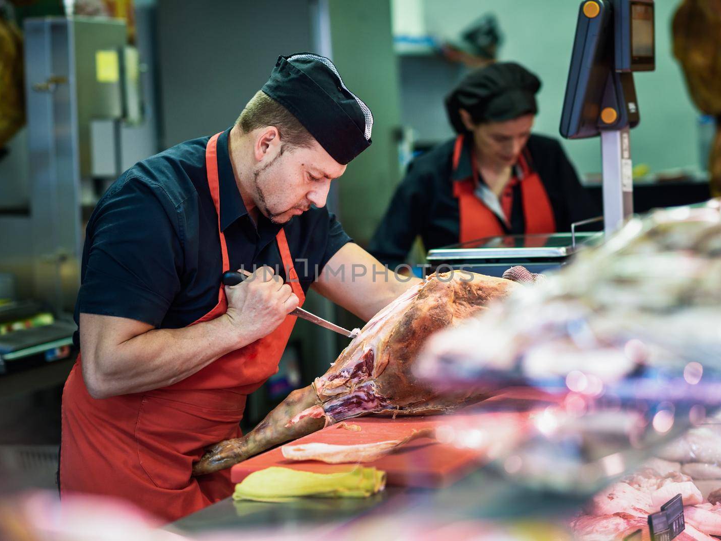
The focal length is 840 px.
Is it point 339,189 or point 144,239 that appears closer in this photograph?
point 144,239

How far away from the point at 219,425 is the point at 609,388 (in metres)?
1.36

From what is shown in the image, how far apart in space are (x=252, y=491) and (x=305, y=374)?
13.2 feet

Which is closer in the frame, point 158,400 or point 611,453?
point 611,453

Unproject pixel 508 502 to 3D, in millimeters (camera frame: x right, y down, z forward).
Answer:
(178, 280, 1007)

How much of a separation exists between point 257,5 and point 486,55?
394cm

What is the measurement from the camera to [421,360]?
6.11 feet

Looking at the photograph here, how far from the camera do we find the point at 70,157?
167 inches

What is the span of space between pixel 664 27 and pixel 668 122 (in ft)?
3.15

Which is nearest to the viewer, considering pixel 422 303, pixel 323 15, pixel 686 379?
pixel 686 379

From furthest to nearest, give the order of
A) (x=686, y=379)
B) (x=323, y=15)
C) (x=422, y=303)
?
(x=323, y=15), (x=422, y=303), (x=686, y=379)

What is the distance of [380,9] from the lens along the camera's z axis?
18.5 ft

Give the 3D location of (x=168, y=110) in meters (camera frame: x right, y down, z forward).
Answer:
(-1.19, -1.00, 5.18)

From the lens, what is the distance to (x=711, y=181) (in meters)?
5.76

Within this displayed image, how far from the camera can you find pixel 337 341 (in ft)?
17.7

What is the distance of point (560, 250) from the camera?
2324mm

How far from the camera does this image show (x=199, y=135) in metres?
5.16

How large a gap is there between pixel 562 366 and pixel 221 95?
4429 mm

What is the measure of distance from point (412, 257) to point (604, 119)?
302cm

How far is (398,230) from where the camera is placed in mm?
3667

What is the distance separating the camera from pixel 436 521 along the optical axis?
1.02 meters

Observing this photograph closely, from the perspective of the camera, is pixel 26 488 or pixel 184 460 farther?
pixel 184 460

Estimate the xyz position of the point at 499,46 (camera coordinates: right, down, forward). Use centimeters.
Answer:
(148, -238, 887)
